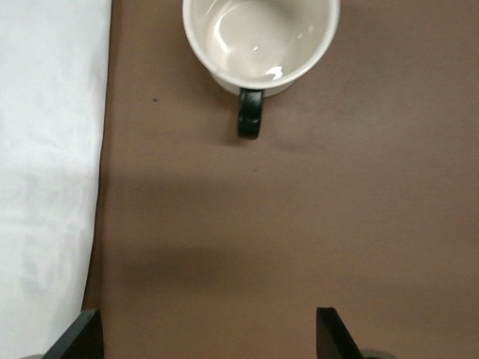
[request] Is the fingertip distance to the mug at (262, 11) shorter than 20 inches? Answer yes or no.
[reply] Yes.
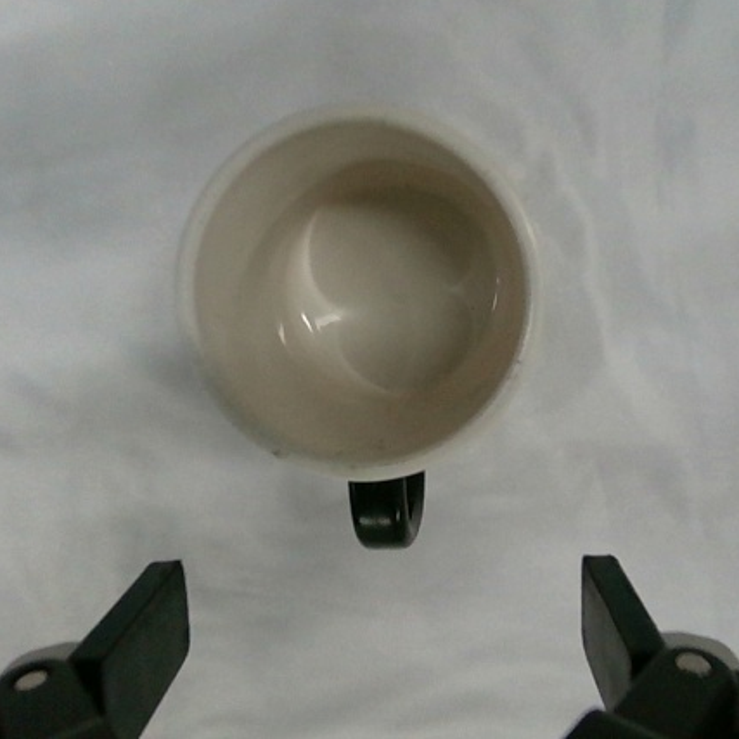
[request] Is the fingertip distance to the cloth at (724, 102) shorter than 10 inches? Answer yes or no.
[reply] Yes.
